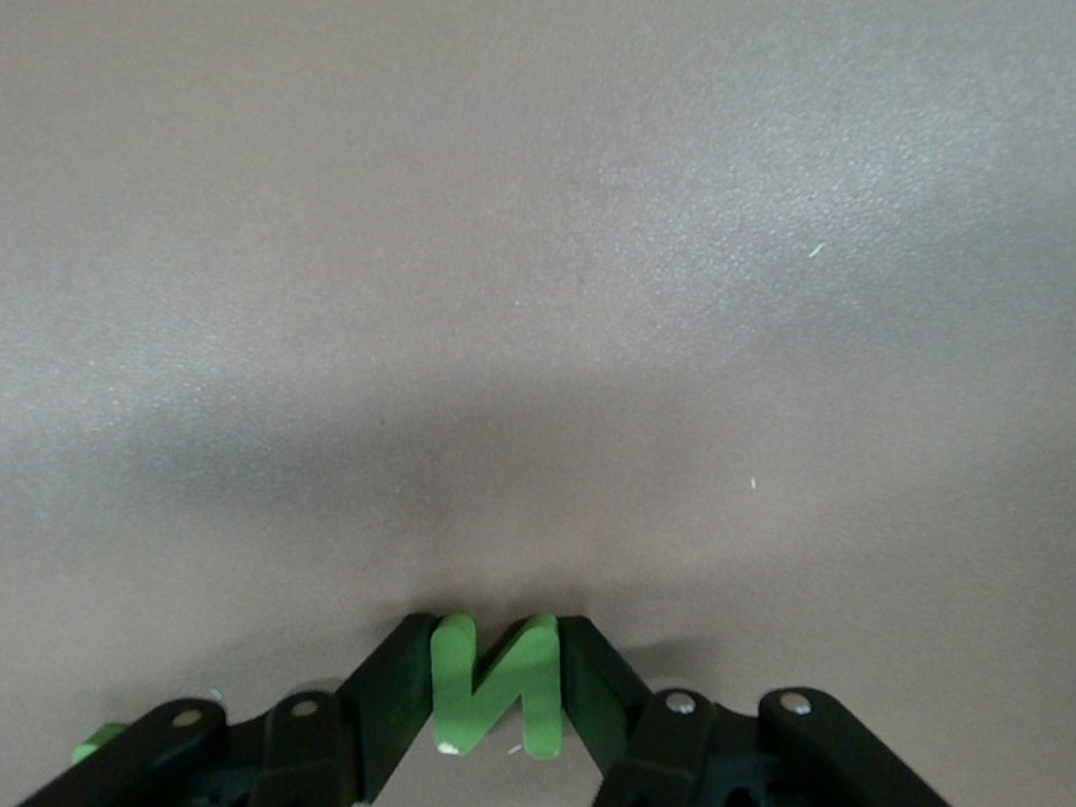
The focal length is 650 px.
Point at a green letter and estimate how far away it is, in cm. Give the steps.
Position in the image: (525, 671)
Edge pixels: (432, 688), (558, 683)
Size in the image = √((558 - 432)² + (688 - 683)²) = 126 px
Real size ≈ 2.8 cm
Depth = focal length × real size / size in the image = 650 × 2.8 / 126 = 14.4 cm
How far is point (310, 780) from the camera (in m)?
0.088
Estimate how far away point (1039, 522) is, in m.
0.144
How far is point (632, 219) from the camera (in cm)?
14.2
